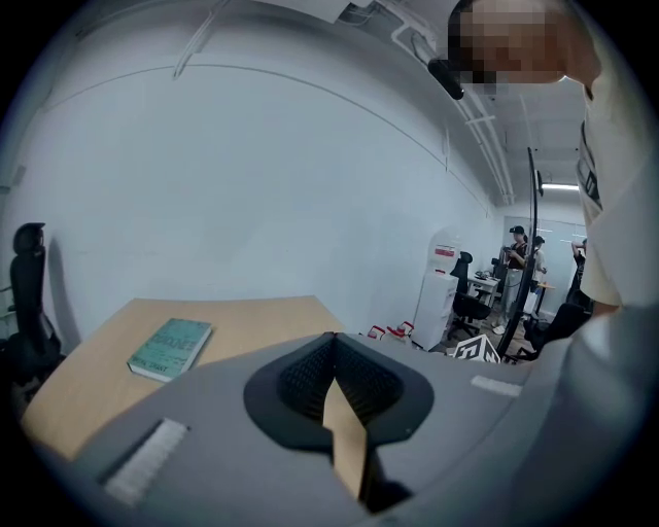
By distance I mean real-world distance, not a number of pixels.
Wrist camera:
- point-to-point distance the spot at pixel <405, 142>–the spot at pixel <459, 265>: 174.5cm.
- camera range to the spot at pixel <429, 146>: 126.0cm.
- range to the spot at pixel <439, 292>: 138.5cm.
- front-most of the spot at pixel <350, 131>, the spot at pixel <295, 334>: The spot at pixel <295, 334>.
